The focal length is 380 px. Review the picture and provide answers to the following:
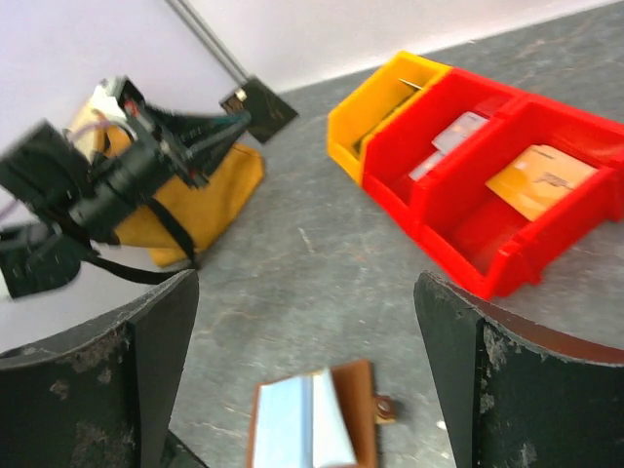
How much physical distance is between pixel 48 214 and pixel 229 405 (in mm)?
301

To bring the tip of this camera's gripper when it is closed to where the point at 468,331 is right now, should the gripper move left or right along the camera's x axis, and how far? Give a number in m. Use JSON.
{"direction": "right", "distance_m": 0.044}

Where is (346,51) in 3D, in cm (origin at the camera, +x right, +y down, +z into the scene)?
(7.3, -37.3, 76.9)

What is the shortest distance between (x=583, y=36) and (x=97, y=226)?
618 millimetres

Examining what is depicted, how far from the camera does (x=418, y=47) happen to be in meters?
0.68

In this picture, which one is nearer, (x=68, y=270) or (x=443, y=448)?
(x=443, y=448)

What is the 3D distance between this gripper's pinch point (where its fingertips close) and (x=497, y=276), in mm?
225

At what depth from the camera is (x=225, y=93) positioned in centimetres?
95.8

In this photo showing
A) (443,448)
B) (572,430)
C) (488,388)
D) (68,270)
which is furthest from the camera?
(68,270)

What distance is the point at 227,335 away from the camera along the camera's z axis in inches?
21.76

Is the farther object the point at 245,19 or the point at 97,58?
the point at 245,19

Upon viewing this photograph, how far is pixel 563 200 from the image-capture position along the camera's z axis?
11.66 inches

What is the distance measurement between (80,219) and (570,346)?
414 millimetres

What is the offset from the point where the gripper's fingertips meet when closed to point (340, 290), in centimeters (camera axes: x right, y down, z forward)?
(4.0, 5.1, 32.9)

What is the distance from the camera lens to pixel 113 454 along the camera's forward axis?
8.5cm

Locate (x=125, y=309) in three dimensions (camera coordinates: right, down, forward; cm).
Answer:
(-5.2, 2.1, 10.6)

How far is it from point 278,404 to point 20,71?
709mm

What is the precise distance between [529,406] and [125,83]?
1.611 feet

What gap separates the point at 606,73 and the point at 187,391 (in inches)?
25.97

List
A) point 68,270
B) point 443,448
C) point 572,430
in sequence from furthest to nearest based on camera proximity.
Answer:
point 68,270 > point 443,448 > point 572,430

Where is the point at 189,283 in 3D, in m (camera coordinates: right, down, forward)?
(-0.044, 0.017, 0.139)

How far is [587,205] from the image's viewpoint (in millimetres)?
305

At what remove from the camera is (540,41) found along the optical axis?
0.52m

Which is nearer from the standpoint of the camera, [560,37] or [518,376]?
[518,376]

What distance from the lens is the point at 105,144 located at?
0.57 metres

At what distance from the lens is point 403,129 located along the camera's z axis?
0.48 meters

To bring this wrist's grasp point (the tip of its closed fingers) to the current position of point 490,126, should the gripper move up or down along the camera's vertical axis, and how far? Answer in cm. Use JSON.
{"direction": "up", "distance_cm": 12.6}
